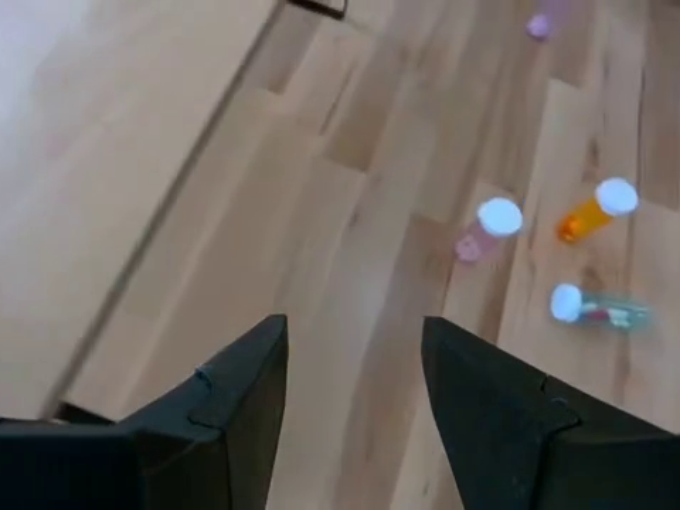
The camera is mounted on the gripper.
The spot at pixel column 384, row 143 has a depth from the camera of 39 cm.
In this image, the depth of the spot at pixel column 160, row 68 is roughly 21 cm.
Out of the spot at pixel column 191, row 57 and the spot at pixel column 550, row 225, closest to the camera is the spot at pixel column 191, row 57.
